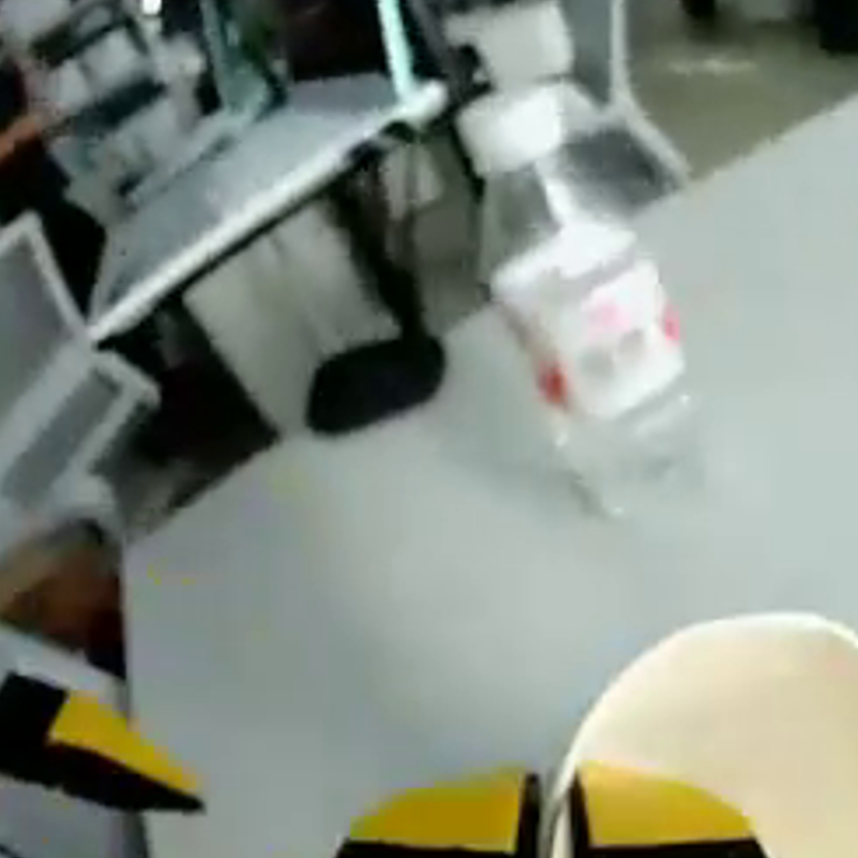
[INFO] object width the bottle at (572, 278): 5 cm
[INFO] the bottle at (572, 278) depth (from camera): 24 cm
